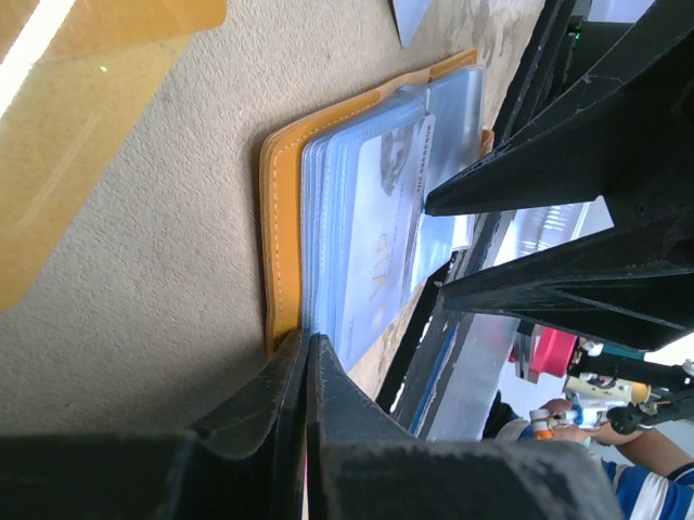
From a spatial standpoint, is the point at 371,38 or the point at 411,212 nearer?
the point at 371,38

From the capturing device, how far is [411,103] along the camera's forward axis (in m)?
0.154

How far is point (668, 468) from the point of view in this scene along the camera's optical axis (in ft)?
3.218

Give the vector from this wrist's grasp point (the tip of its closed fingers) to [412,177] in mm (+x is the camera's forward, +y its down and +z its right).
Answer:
(23, -56, 36)

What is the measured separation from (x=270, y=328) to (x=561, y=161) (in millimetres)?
123

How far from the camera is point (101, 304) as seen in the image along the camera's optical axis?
87 mm

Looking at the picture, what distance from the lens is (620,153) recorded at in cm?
17.4

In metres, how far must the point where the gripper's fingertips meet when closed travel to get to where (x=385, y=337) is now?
0.097

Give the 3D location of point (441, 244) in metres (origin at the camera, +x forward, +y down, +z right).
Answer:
(0.230, -0.008, 0.046)

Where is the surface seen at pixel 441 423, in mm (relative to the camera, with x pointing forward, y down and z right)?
(408, 143, 83)

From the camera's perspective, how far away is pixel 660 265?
0.133 m

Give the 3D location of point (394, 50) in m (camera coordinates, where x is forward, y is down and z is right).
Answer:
(0.160, -0.072, 0.016)

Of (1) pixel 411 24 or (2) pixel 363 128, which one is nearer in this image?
(2) pixel 363 128

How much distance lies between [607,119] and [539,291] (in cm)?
6.3

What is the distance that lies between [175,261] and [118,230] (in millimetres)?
16

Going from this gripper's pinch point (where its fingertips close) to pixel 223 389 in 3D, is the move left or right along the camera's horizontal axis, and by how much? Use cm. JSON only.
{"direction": "left", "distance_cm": 2.2}

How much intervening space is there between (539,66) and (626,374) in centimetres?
82.8

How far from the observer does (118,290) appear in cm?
8.9

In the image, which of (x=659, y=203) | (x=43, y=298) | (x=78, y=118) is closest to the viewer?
(x=78, y=118)

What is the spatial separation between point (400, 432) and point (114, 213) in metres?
0.063

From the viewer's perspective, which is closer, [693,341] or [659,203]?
[659,203]

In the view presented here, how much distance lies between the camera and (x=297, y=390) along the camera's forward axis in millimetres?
99

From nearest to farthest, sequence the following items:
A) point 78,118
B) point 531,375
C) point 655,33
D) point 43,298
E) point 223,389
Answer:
1. point 78,118
2. point 43,298
3. point 223,389
4. point 655,33
5. point 531,375

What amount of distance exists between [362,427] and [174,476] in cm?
4.7

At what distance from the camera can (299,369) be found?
0.109 m

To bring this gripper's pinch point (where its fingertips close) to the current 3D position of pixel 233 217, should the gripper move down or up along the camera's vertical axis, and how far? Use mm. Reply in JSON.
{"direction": "up", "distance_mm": 36}

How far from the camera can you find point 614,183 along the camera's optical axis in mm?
191
